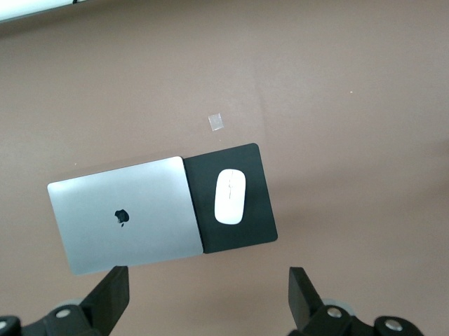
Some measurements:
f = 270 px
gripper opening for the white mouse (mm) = 58
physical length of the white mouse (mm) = 113
